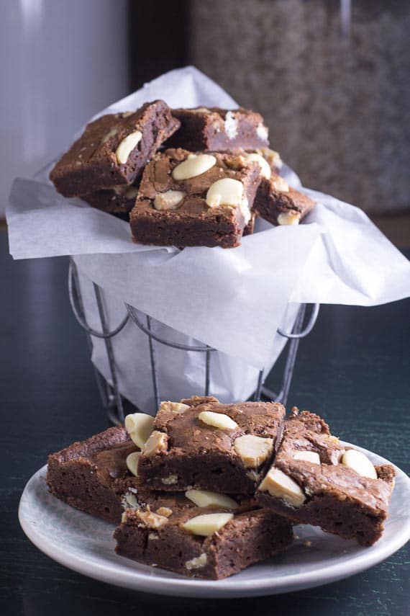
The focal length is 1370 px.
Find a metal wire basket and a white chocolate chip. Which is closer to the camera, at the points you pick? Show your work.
Metal wire basket: at (148, 328), depth: about 74.7 cm
White chocolate chip: at (210, 499), depth: about 58.7 cm
Comparison: 58.7 < 74.7
Answer: white chocolate chip
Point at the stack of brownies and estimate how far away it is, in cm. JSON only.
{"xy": [219, 483], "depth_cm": 59.1}
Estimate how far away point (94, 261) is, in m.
0.74
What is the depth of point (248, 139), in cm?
85.5
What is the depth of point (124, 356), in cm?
79.4
